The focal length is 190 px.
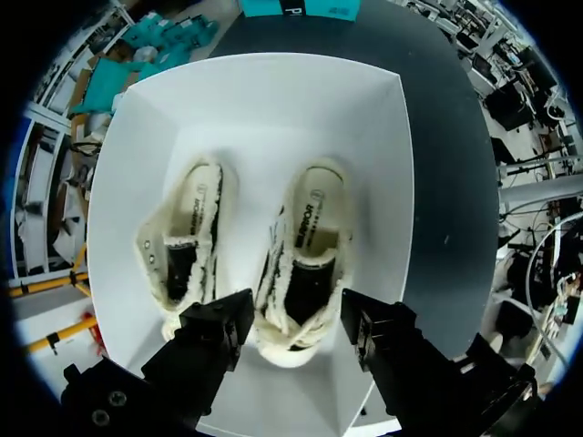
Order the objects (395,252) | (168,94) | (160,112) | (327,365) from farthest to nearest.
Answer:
(327,365), (160,112), (168,94), (395,252)

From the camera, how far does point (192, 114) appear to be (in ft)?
0.69

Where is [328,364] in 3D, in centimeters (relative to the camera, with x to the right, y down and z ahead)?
(4.8, 21.3, 23.3)

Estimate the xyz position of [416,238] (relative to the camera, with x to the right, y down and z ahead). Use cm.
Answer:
(18.1, 2.3, 25.1)

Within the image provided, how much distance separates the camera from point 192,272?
0.492ft

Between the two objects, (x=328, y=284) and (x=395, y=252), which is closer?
(x=395, y=252)

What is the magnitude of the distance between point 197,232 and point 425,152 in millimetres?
370

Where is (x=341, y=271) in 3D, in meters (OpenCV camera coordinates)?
(0.036, 0.039, 0.152)

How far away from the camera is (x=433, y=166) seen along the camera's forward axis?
254mm

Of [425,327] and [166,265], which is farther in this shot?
[425,327]

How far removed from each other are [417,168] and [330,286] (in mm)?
231

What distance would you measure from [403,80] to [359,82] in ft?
0.82

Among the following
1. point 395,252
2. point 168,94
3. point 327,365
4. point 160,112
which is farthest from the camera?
point 327,365

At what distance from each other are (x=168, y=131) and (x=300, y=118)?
0.20m

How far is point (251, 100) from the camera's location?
0.19 metres

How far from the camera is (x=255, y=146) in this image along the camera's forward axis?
24.8 cm

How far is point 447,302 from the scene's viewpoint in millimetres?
249

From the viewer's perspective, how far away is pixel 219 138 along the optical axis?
0.25 m

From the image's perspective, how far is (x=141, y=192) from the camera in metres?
0.20

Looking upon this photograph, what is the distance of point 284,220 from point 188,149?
0.20 meters

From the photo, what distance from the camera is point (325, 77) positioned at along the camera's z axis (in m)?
0.14

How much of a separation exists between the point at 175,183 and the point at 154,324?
0.746 ft

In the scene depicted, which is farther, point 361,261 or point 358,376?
point 361,261
